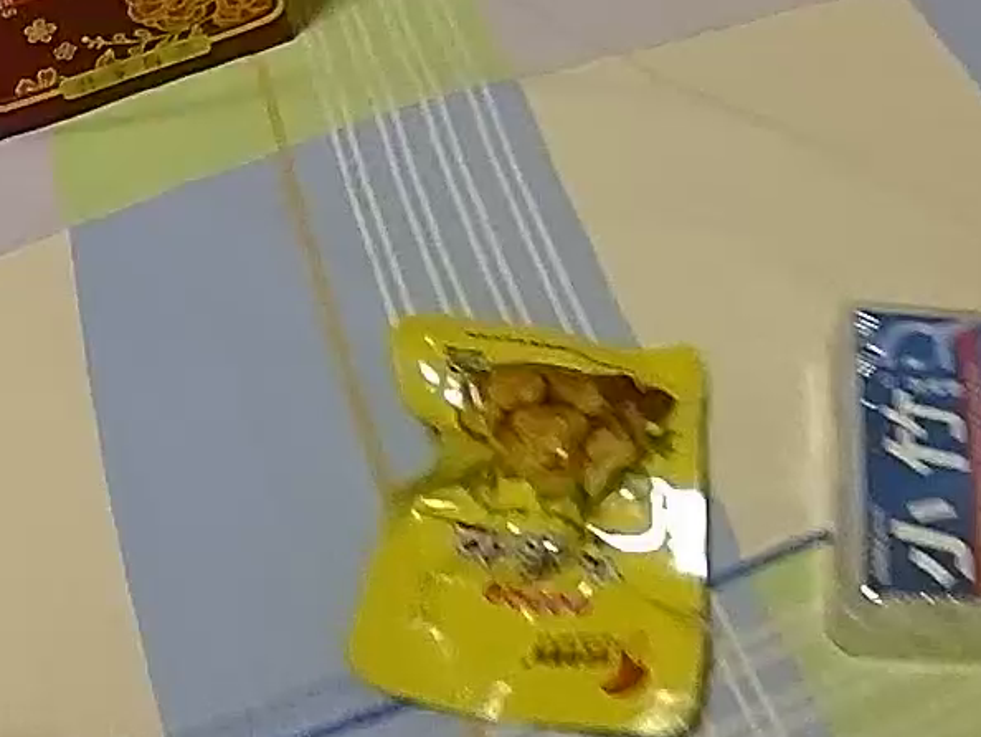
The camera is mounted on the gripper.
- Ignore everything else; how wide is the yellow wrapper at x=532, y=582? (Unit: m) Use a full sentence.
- Width-wise, the yellow wrapper at x=532, y=582 comes in at 0.077 meters.
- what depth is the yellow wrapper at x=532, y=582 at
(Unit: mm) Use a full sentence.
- The camera is separated from the yellow wrapper at x=532, y=582 by 286 millimeters.
